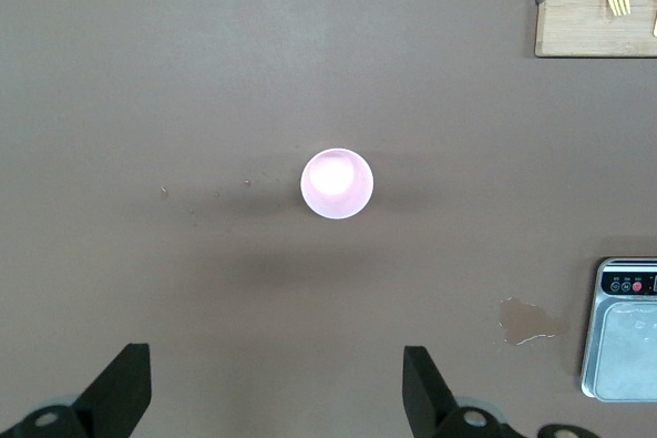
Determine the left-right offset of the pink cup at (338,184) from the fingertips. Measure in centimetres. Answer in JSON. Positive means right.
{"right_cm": 4.9}

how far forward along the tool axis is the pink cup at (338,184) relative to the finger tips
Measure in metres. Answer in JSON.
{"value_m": 0.362}

